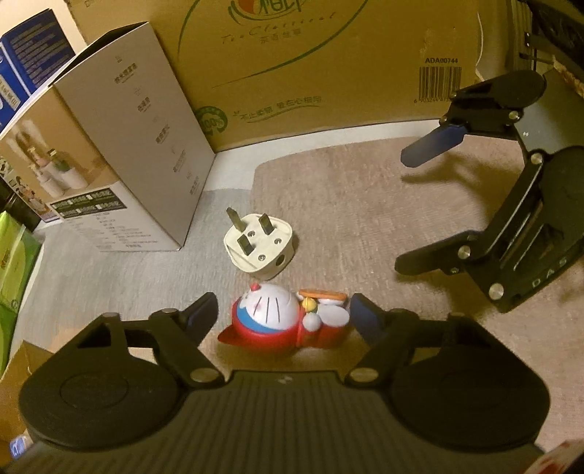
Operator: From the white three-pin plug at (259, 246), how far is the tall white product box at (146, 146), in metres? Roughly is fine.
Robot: About 0.12 metres apart.
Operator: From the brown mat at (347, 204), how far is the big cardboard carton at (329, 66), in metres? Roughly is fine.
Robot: About 0.14 metres apart.
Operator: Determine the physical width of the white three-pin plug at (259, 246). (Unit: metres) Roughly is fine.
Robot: Maybe 0.06 metres.
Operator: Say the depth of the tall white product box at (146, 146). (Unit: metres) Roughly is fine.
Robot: About 0.19 metres from the camera.
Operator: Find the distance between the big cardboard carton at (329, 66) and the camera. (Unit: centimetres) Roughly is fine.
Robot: It's about 22 centimetres away.
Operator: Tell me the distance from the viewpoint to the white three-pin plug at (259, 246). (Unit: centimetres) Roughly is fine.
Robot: Estimated at 19 centimetres.
